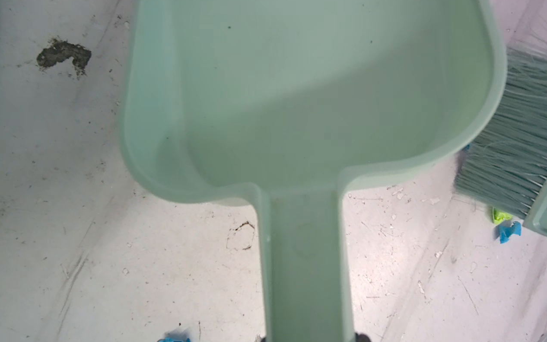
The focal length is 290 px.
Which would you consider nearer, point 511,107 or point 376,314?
point 511,107

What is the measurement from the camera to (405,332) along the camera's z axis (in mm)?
242

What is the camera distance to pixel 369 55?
0.129 metres

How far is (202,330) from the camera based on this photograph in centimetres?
22.8

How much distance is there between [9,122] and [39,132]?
0.058 feet

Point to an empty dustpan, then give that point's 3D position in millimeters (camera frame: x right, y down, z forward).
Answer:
(305, 68), at (16, -44, 137)

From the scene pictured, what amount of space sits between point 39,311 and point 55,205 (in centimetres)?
6.8

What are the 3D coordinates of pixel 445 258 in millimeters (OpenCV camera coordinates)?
(161, 77, 249)

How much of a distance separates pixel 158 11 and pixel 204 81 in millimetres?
40

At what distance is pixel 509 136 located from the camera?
0.666 feet

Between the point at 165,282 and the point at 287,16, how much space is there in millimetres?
189

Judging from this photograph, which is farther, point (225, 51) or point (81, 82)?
point (81, 82)

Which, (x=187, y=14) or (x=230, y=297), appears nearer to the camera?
(x=187, y=14)

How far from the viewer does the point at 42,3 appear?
230 millimetres

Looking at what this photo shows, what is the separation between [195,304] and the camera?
0.751 feet

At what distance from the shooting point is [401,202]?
9.73 inches

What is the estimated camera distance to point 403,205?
247 mm

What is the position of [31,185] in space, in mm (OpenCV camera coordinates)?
(-160, 10, 224)
